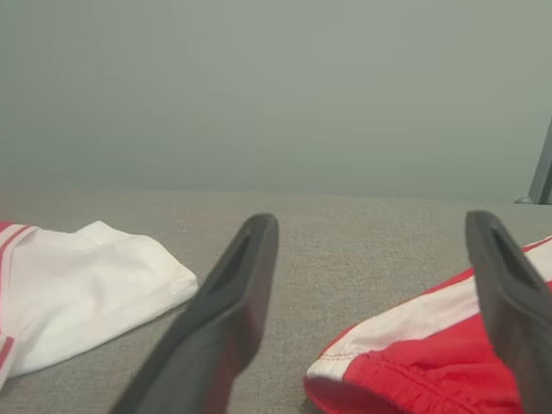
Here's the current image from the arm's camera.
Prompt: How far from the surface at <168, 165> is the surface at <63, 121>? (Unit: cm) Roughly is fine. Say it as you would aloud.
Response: fifteen centimetres

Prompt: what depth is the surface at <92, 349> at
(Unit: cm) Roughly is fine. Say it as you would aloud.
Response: twenty-eight centimetres

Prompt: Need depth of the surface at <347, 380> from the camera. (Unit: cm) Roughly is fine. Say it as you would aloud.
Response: twenty-one centimetres

